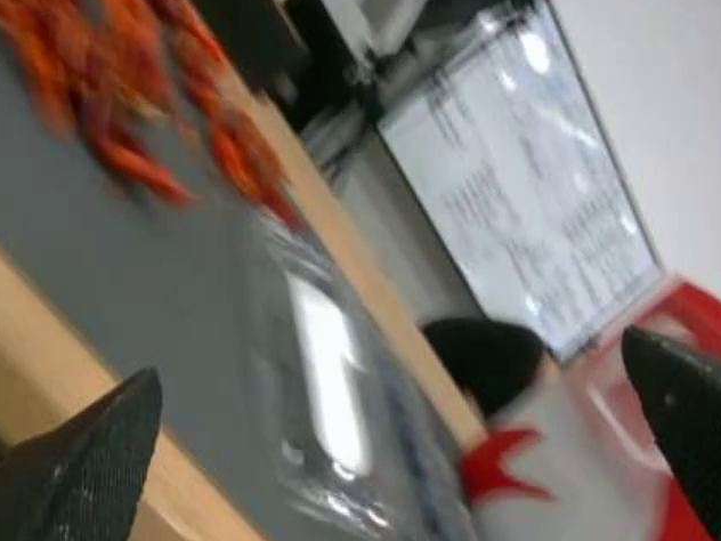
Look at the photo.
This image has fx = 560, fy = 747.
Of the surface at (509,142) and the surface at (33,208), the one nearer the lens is the surface at (33,208).
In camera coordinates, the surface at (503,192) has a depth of 281.2cm.
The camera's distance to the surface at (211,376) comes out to 25.3cm.
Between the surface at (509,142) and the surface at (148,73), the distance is 258.2cm.
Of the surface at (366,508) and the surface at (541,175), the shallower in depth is the surface at (366,508).
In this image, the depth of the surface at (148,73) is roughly 33.0cm.
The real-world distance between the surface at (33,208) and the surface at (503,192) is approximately 274.9cm.
